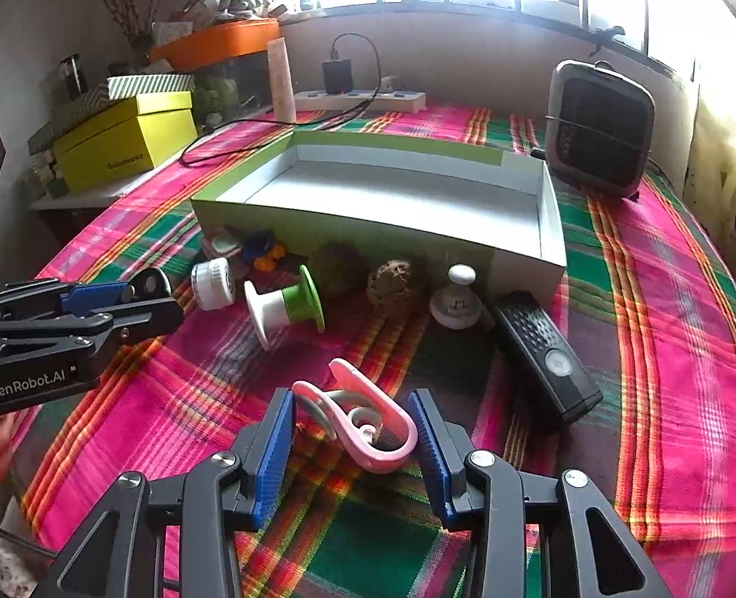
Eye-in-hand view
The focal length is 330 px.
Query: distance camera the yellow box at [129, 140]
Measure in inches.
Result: The depth is 14.1 inches.
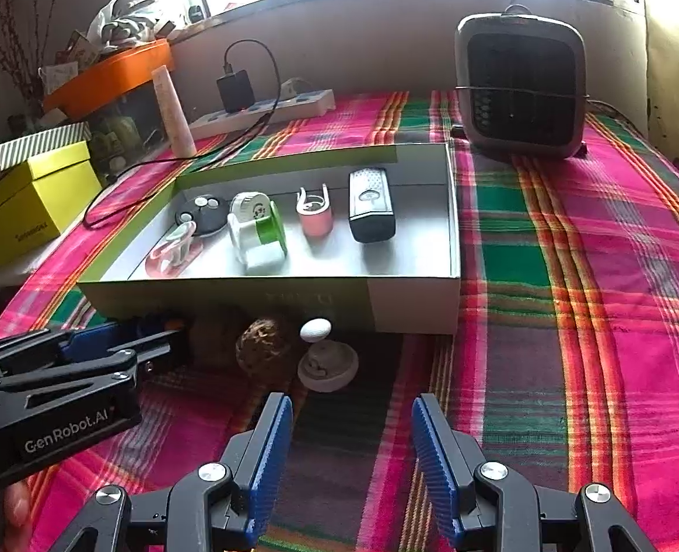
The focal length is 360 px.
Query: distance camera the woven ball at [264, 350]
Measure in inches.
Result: The depth is 5.6 inches.
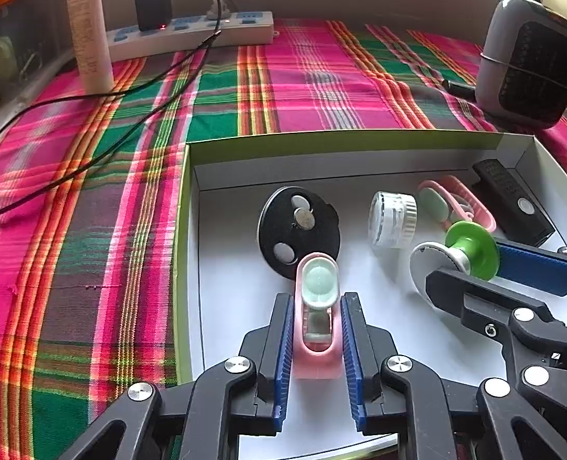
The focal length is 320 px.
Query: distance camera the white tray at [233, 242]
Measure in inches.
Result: The depth is 6.3 inches.
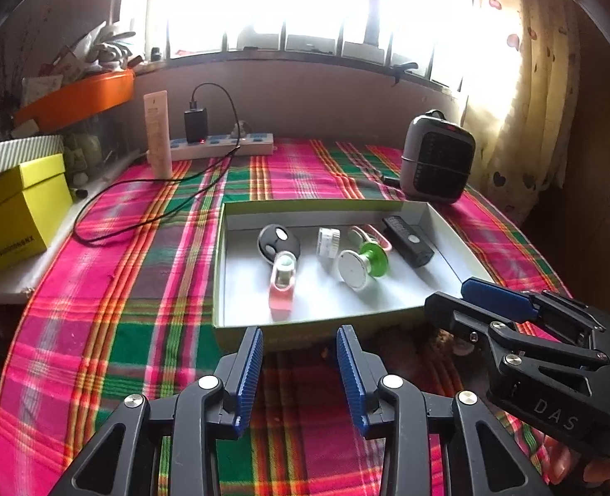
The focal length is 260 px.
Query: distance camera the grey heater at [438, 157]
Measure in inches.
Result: The depth is 12.9 inches.
